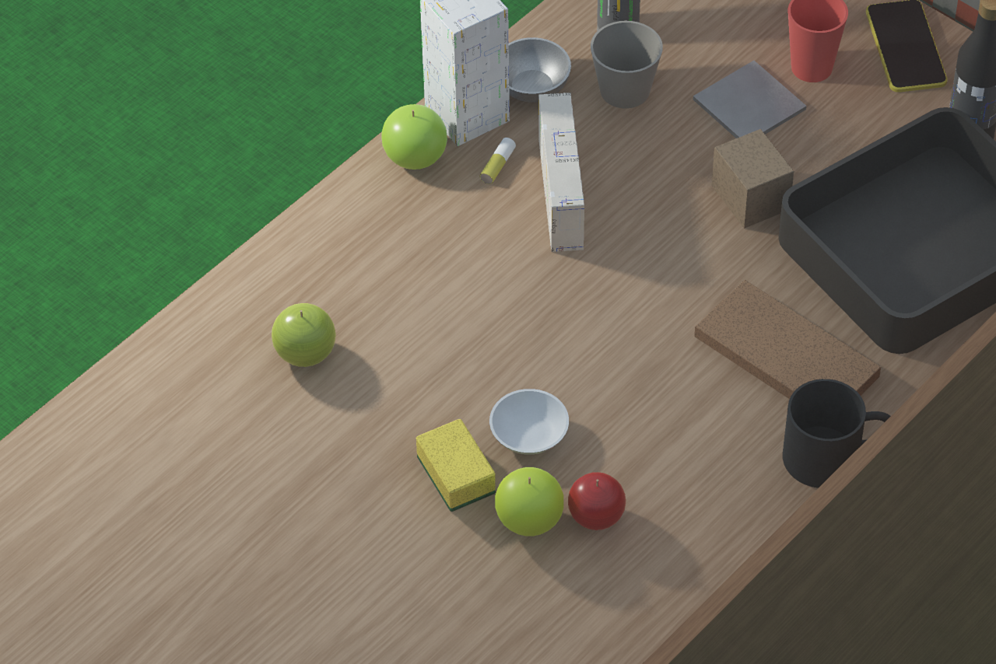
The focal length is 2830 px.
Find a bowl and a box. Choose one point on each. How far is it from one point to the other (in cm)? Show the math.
Bowl: pixel (529, 421), depth ≈ 322.3 cm
Box: pixel (751, 177), depth ≈ 336.0 cm
Difference across the image ≈ 39.0 cm
Depth difference = 336.0 - 322.3 = 13.7 cm
Straight-line distance = √(difference across the image² + depth difference²) = √(39.0² + 13.7²) = 41.3 cm
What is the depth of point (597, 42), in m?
3.508
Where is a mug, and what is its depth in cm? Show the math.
Location: (823, 429)
Edge pixels: (783, 462), (855, 390)
Span in the image = √((855 - 783)² + (462 - 390)²) = 102 px
Real span ≈ 11.3 cm
Depth = focal length × real span / span in the image = 2830 × 11.3 / 102 = 313.5 cm
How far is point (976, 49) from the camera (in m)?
3.356
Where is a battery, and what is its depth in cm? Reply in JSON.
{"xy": [497, 160], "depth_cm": 345.3}
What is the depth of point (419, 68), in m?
4.864
